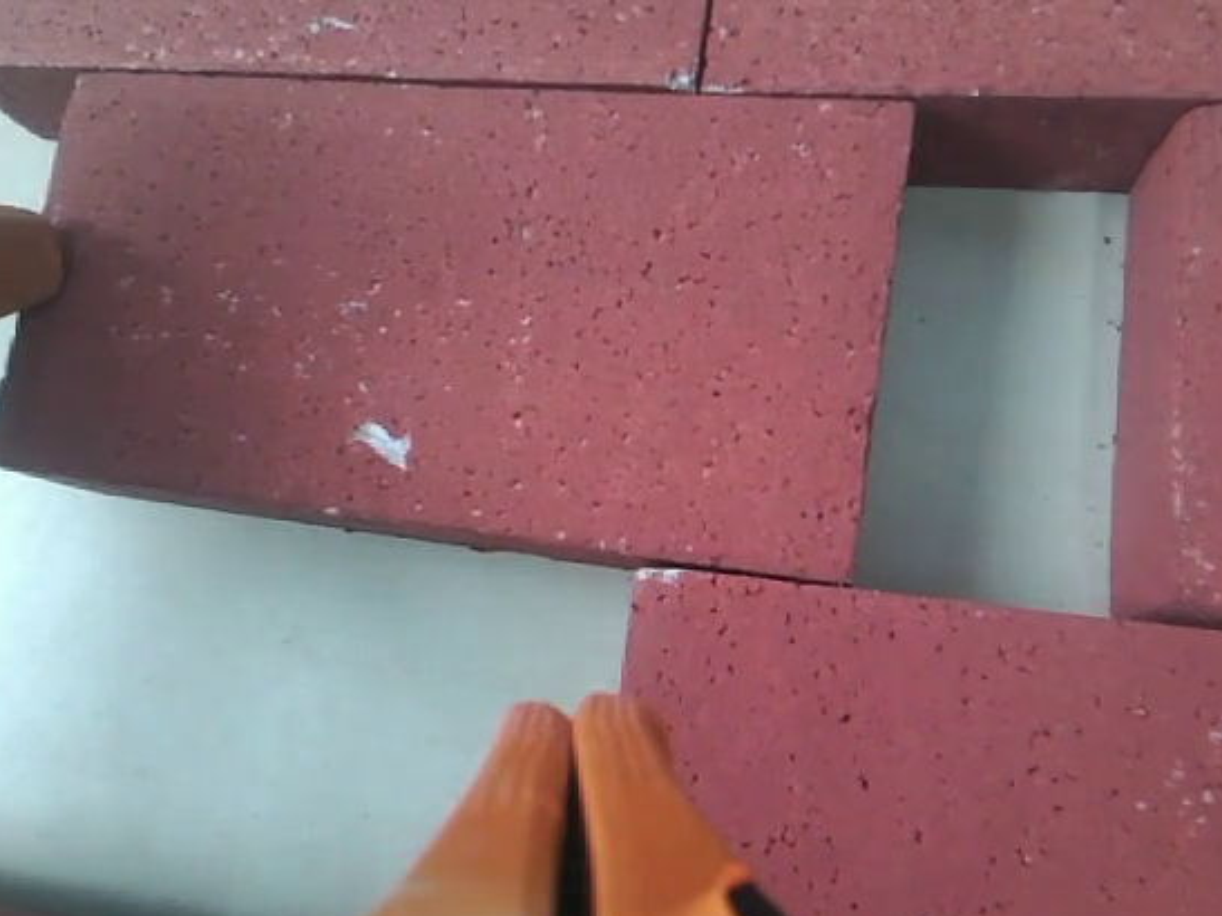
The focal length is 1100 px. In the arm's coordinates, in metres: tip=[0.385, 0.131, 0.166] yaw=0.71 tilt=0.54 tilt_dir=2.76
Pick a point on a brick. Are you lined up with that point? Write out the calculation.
Brick: at (552, 289)
Going straight down, the gripper lands at: (727, 702)
Error right in the image ≈ -0.045 m
Error up in the image ≈ 0.101 m
Image right, in the arm's axes = (cos(yaw), sin(yaw)) = (cos(0.71), sin(0.71)) = (0.758, 0.652)
Image up, in the arm's axes = (-sin(yaw), cos(yaw)) = (-0.652, 0.758)
Move = error right × image right + error up × image up = -0.045 × (0.758, 0.652) + 0.101 × (-0.652, 0.758) = (-0.100, 0.047) m
Goal = tip + move = (0.385, 0.131) + (-0.100, 0.047) = (0.285, 0.178) m
Length of the move = √((-0.100)² + 0.047²) = 0.110 m
Lined up (within 0.02 m)? 0.110 ≥ 0.02, so no
